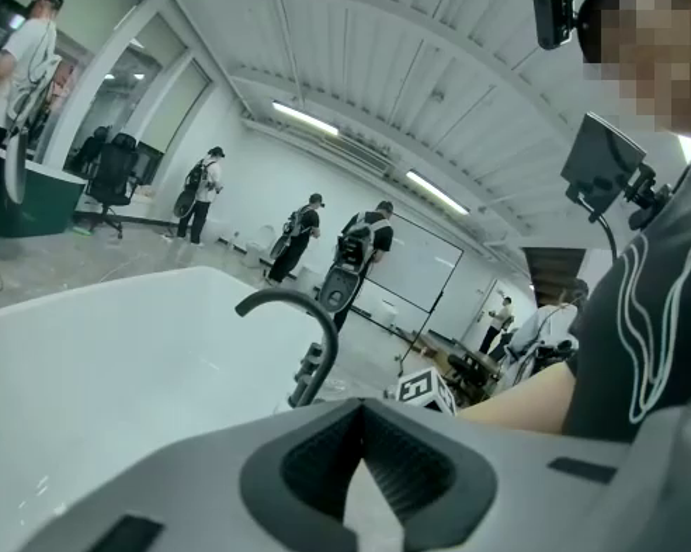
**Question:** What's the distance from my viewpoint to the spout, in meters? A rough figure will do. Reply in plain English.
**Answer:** 0.4 m or so.

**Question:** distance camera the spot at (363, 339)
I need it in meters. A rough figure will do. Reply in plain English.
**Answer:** Depth: 2.9 m.

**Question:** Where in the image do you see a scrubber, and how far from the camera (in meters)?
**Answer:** I can't find the scrubber in this picture.

